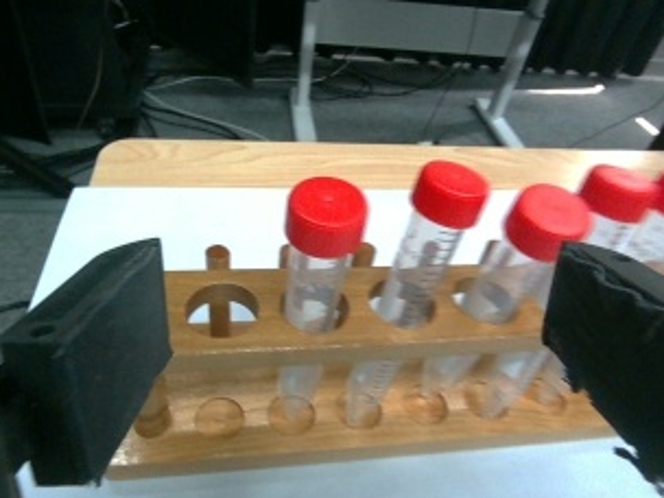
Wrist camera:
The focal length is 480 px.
Question: What is the distance between the spot at 372,422 and the spot at 348,317, measured point to point in millimetres? A rough figure will do.
Answer: 75 mm

Question: depth from camera for the spot at 612,457
(Unit: millimetres) A rough figure will do.
Answer: 224 mm

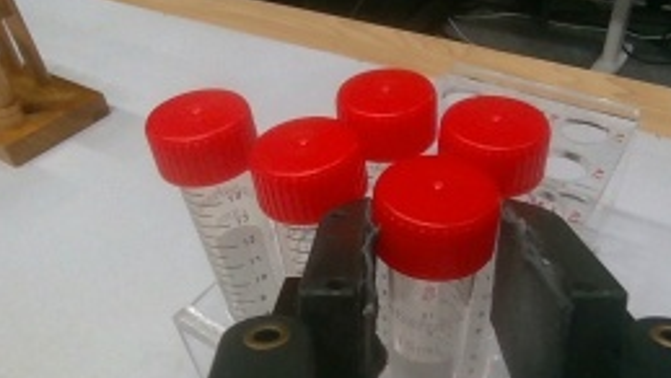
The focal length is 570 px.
Question: What is the distance between the spot at 294,19 and the spot at 159,195, measured point to point in millimetres? A rough figure will do.
Answer: 273 mm

Question: depth from camera for the spot at 594,358
(Unit: millimetres) A rough figure will do.
Answer: 66 mm

